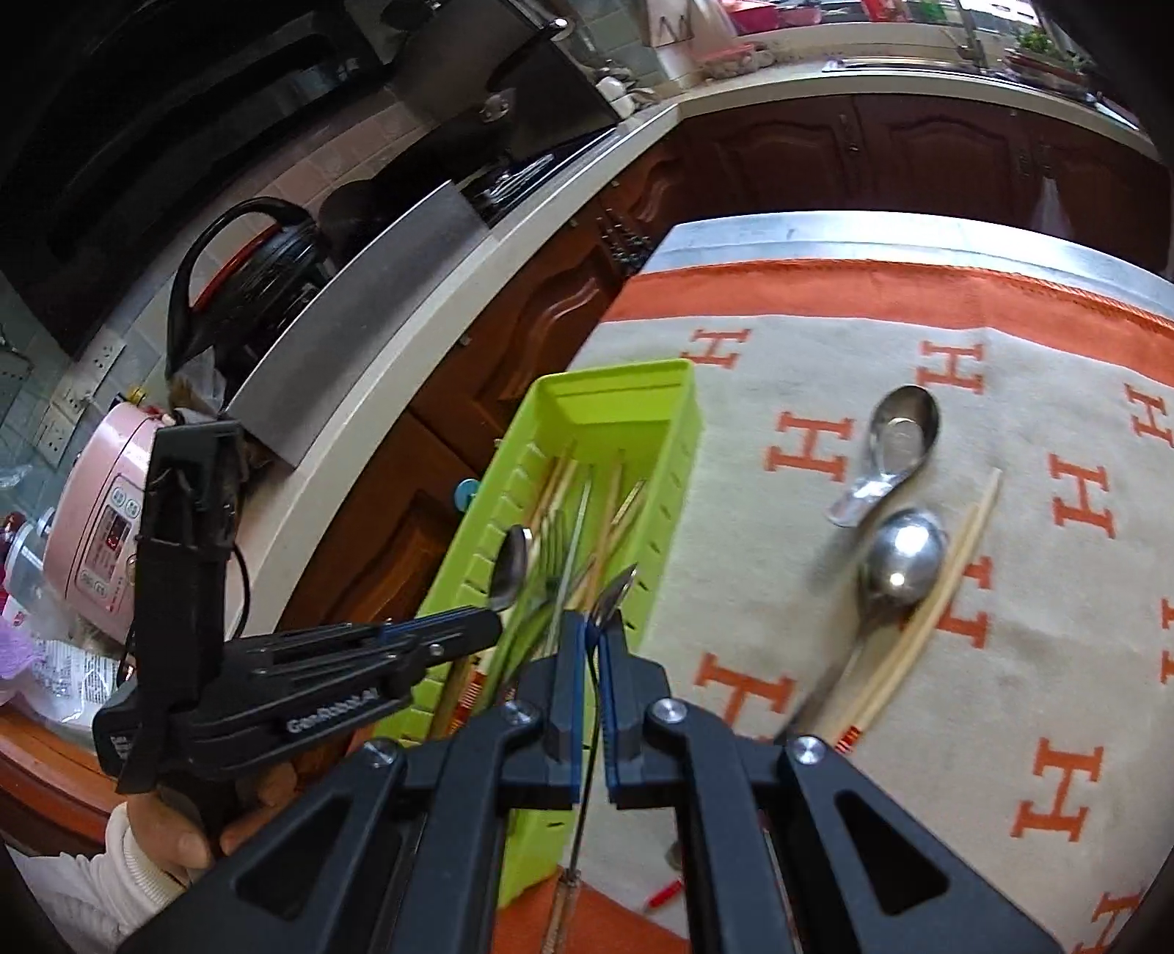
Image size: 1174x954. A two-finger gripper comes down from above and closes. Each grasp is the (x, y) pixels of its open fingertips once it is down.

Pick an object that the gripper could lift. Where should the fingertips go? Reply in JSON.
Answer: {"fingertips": [[851, 412], [956, 457]]}

